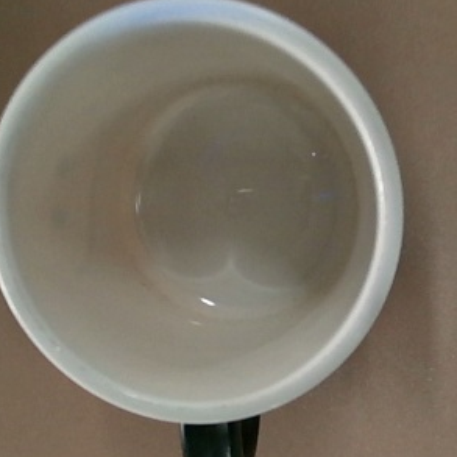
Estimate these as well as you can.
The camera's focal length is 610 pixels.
How wide is the cup at (195, 184), so I know how far to open the claw? Measure in cm. Leave out the unit. Answer: 9.9
How far off is the cup at (195, 184) from whoever took this picture? Measure in cm. Leave out the unit. Answer: 22.1
